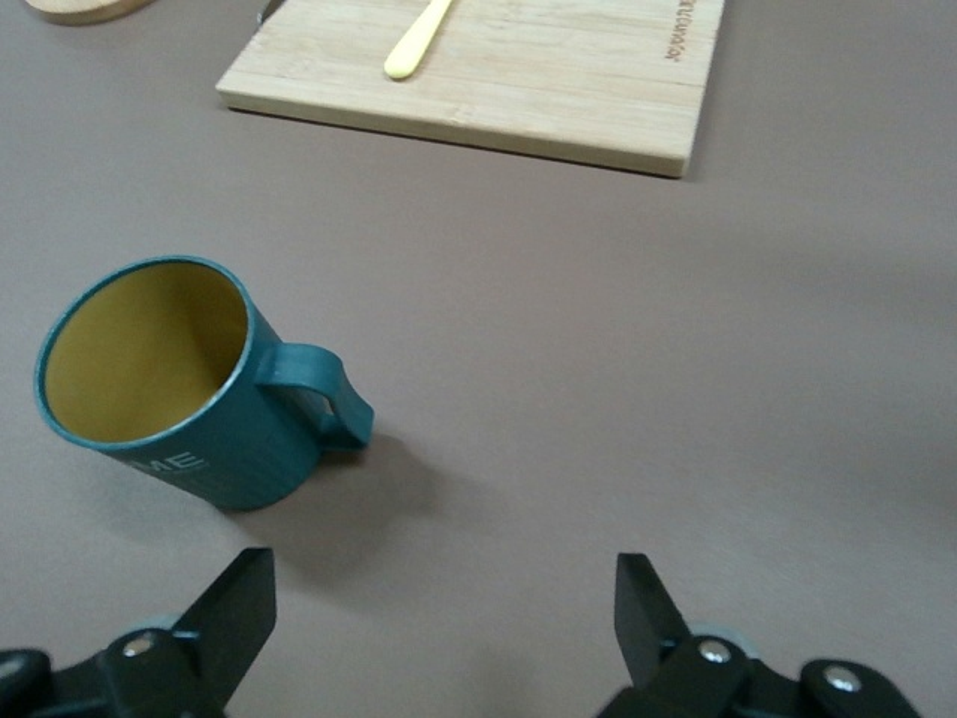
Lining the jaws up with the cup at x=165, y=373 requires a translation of 13.9 cm left and 4.9 cm up.
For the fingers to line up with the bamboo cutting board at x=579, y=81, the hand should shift 7.3 cm right.
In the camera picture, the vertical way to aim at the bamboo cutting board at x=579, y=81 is up.
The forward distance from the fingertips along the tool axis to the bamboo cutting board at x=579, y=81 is 23.3 cm.
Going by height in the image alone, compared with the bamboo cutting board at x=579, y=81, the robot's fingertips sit lower.
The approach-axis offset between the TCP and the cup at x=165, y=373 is 11.0 cm.
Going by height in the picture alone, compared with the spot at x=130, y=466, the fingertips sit lower.
